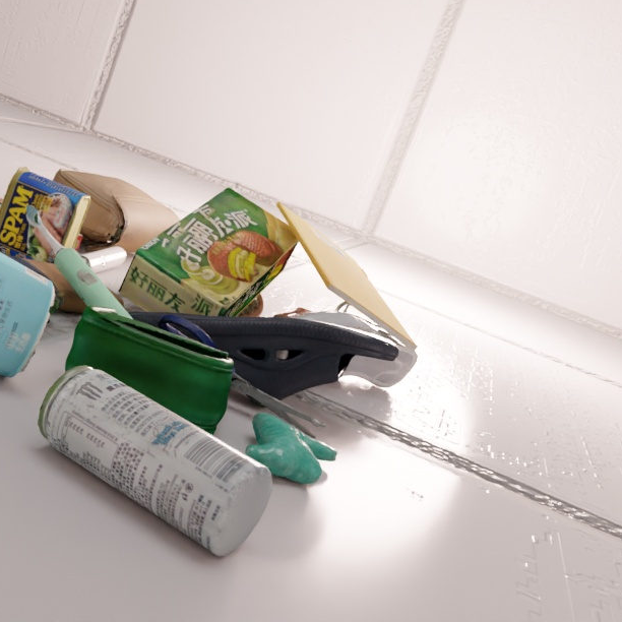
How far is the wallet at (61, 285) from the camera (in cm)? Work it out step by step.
Opposite edges: (10, 257), (82, 312)
True size parallel to the image plane ~ 9.3 cm
Size in pixels = sqrt((82 - 10)**2 + (312 - 257)**2) = 91 px
Focal length ~ 930 px
Distance = focal length * true size / size in pixels = 930 * 9.3 / 91 = 95.0 cm
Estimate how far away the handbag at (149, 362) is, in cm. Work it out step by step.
Opposite edges: (74, 329), (228, 397)
True size parallel to the image plane ~ 13.4 cm
Size in pixels = sqrt((228 - 74)**2 + (397 - 329)**2) = 168 px
Distance = focal length * true size / size in pixels = 930 * 13.4 / 168 = 74.2 cm
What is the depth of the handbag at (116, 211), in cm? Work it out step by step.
Opposite edges: (55, 181), (169, 208)
True size parallel to the image plane ~ 16.5 cm
Size in pixels = sqrt((169 - 55)**2 + (208 - 181)**2) = 117 px
Distance = focal length * true size / size in pixels = 930 * 16.5 / 117 = 131.2 cm
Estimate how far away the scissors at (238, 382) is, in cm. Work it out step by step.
Opposite edges: (162, 316), (313, 435)
True size parallel to the image plane ~ 16.8 cm
Size in pixels = sqrt((313 - 162)**2 + (435 - 316)**2) = 192 px
Distance = focal length * true size / size in pixels = 930 * 16.8 / 192 = 81.4 cm
